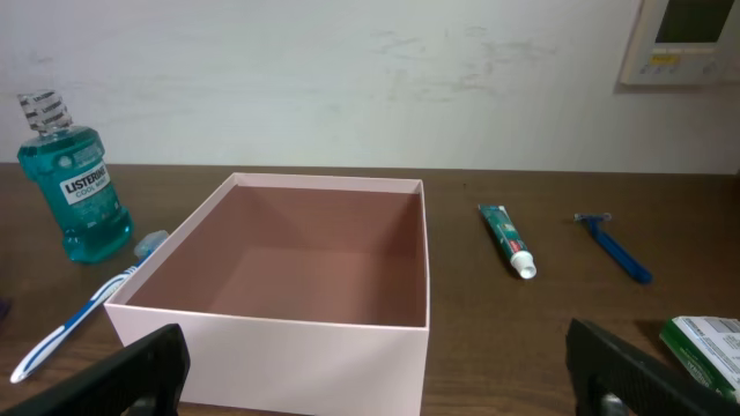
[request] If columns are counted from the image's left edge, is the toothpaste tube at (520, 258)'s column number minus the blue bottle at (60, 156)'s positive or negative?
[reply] positive
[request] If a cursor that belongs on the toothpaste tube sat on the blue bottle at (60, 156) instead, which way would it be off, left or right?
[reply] left
